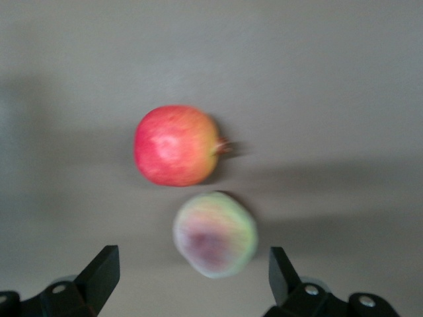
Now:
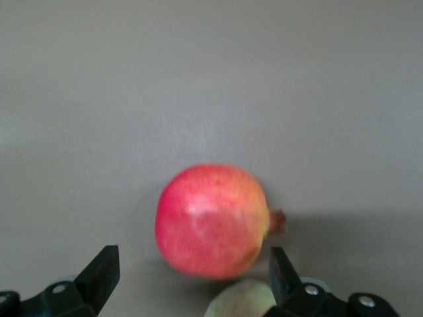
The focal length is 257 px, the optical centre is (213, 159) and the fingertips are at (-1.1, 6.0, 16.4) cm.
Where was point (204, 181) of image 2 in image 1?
[163, 118]
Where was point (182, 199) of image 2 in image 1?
[148, 132]
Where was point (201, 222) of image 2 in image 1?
[162, 147]
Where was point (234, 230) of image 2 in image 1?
[185, 151]
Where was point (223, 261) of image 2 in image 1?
[179, 172]
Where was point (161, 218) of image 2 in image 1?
[137, 145]
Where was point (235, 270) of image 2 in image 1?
[189, 178]
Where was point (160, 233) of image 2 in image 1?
[137, 155]
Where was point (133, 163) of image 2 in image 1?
[118, 110]
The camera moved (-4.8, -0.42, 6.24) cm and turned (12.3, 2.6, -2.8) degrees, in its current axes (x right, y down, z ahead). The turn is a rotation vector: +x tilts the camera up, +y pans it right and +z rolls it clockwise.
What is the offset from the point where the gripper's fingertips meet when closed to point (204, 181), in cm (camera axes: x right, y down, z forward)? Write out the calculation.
In image 1: (163, 118)
Lens distortion: small
Corrected for the turn = (163, 118) rotated by (-12.3, -2.6, 2.8) degrees = (152, 171)
Shift in x = 152 - 204 = -52 px
Pixels from centre = 152 - 213 = -61 px
Depth = (focal length * move right - pixels from centre * move ahead) / shift = (257 * (-4.8) - (-61) * 6.24) / (-52) = (-1233.6 - (-380.64)) / (-52) = -852.96 / (-52) = 16.4 cm
Right of the camera = (x - centre x) * depth / focal length = (204 - 213) * 16.4 / 257 = -0.6 cm
Down from the camera = (y - centre y) * depth / focal length = (181 - 159) * 16.4 / 257 = 1.4 cm
From the fingertips = (right, down, depth) - fingertips = (-0.6, 1.4, 16.4) - (-1.1, 6.0, 16.4) = (0.5, -4.6, 0.0) cm
Between the fingers? no
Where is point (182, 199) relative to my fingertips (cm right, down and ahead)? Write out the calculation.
In image 1: (148, 132)
Lens distortion: small
Corrected for the turn = (148, 132) rotated by (-12.3, -2.6, 2.8) degrees = (136, 184)
Shift in x = 136 - 182 = -46 px
Pixels from centre = 136 - 213 = -77 px
Depth = (focal length * move right - pixels from centre * move ahead) / shift = (257 * (-4.8) - (-77) * 6.24) / (-46) = (-1233.6 - (-480.48)) / (-46) = -753.12 / (-46) = 16.4 cm
Right of the camera = (x - centre x) * depth / focal length = (182 - 213) * 16.4 / 257 = -2.0 cm
Down from the camera = (y - centre y) * depth / focal length = (199 - 159) * 16.4 / 257 = 2.6 cm
From the fingertips = (right, down, depth) - fingertips = (-2.0, 2.6, 16.4) - (-1.1, 6.0, 16.4) = (-0.9, -3.4, 0.0) cm
Between the fingers? no
